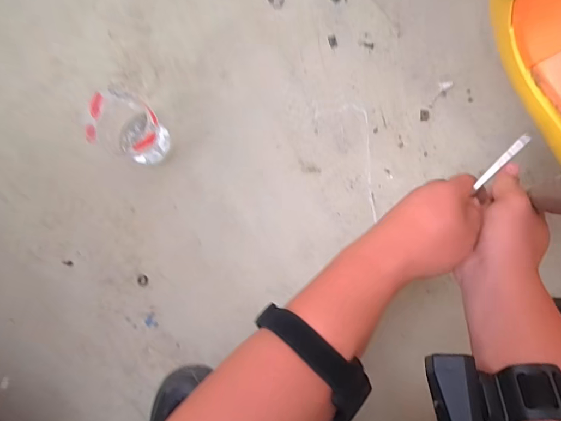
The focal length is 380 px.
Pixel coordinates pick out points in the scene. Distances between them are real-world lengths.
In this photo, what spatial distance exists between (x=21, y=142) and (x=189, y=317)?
1.250ft

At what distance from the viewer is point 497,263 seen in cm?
32.1

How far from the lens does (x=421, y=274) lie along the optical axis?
301mm

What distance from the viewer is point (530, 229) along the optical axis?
0.33m

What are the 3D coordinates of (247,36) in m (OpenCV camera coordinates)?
(-0.053, -0.277, 0.606)

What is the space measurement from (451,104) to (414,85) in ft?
0.21

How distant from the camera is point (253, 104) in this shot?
1.974 ft

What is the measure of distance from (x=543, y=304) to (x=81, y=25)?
0.72m

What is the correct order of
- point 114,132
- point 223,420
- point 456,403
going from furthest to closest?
1. point 114,132
2. point 456,403
3. point 223,420

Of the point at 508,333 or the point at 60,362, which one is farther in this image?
the point at 60,362

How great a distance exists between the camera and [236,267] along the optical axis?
58.9 cm

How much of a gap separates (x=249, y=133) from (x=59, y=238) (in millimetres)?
339

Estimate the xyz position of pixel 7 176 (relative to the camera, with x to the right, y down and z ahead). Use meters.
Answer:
(-0.405, -0.050, 0.566)

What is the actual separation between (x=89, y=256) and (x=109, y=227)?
0.186 feet

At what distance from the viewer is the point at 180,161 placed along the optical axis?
0.61 metres

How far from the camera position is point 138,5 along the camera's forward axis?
62.1cm

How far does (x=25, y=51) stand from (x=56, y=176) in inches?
8.33

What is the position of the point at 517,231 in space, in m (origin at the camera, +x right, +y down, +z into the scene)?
(0.204, 0.018, 0.328)

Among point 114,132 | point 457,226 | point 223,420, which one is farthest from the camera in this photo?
point 114,132

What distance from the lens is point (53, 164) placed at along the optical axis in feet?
1.97

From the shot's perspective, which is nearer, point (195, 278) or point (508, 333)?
point (508, 333)

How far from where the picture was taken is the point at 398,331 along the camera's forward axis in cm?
57.3

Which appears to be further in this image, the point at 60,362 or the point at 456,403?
the point at 60,362
